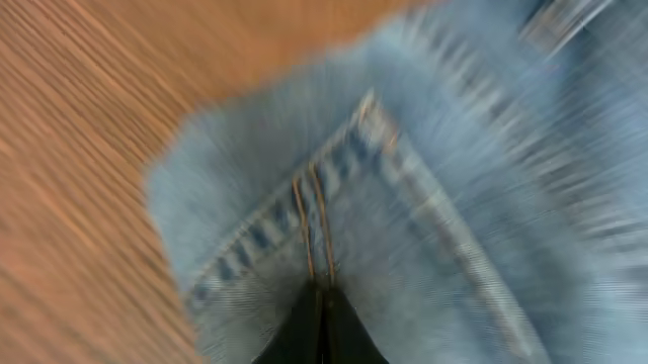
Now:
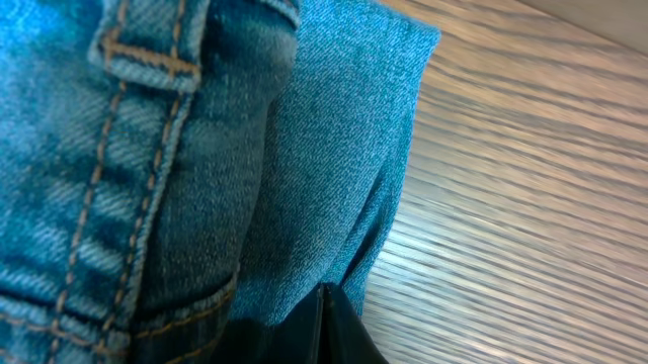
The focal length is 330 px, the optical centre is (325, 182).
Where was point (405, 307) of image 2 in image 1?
out of view
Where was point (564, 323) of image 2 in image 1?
out of view
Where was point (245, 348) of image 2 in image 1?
out of view
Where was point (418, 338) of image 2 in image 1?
out of view
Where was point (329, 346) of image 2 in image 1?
on the gripper
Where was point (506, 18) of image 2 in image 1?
out of view
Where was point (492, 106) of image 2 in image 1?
out of view
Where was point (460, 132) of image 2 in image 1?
out of view
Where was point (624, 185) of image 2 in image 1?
out of view
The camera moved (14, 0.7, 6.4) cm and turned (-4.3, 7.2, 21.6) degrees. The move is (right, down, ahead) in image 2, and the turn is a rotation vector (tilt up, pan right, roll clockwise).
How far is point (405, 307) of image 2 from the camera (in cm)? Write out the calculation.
Match in image 1: out of view, so can't triangulate
Depth by eye: about 10.8 cm
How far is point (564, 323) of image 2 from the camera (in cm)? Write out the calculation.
Match in image 1: out of view, so can't triangulate
Depth by eye: about 11.2 cm
